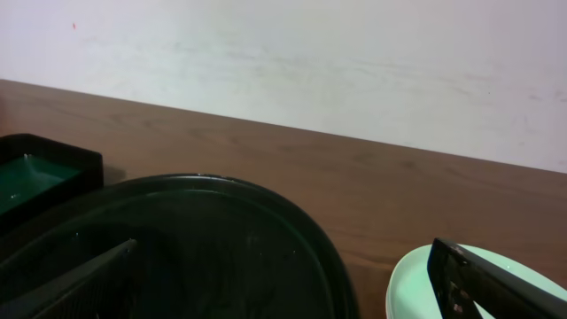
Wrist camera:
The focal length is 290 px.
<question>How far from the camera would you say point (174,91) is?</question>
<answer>Estimated at 68.5 cm.</answer>
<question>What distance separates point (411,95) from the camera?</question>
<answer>I'd say 53.7 cm.</answer>
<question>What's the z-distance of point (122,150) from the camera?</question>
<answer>49.9 cm, roughly.</answer>
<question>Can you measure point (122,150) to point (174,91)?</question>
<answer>Close to 23.7 cm.</answer>
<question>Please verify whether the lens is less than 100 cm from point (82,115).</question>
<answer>Yes.</answer>
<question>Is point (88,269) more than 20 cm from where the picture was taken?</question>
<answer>No.</answer>
